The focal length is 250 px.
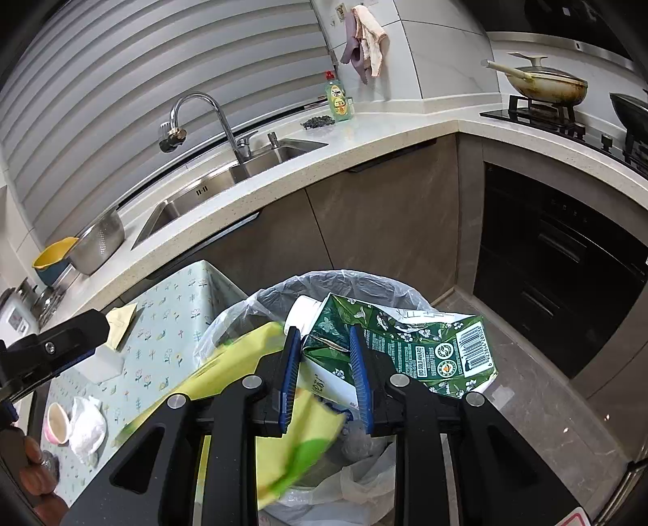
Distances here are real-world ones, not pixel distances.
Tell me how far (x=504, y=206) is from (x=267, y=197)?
668mm

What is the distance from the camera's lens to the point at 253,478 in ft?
0.150

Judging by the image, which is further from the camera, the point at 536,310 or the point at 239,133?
the point at 239,133

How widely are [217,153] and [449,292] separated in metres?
1.164

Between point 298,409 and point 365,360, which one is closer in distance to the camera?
point 365,360

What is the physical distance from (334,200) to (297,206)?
0.301ft

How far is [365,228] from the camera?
646 mm

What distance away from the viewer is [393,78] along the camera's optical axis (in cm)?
67.2

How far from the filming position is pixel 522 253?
2.006ft

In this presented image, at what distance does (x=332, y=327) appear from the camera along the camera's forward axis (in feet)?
0.408

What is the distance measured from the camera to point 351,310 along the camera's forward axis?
13.7 centimetres

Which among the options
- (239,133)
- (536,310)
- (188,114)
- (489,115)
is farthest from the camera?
(239,133)

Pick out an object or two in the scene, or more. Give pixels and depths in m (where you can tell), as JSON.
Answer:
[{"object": "bin", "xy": [365, 283], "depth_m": 0.292}, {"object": "crushed green milk carton", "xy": [409, 348], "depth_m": 0.128}, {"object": "pink cup", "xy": [57, 423]}]

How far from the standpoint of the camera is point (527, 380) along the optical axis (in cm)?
66.3

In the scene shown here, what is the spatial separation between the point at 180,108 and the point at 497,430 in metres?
1.164

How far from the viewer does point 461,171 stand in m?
0.683

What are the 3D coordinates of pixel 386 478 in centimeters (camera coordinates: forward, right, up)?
(12.3, 4.1, -13.9)

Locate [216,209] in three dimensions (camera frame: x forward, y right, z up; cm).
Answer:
(45.1, -21.4, 12.3)
